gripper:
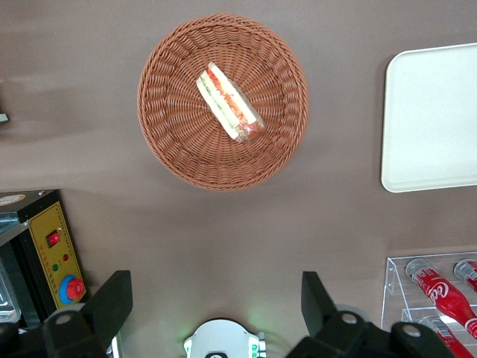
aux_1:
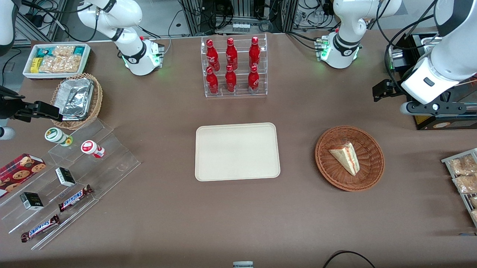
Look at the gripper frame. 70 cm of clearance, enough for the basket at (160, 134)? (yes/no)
yes
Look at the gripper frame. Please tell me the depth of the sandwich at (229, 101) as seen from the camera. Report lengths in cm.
approx. 44.8 cm
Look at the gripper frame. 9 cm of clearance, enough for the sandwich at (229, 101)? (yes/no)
yes
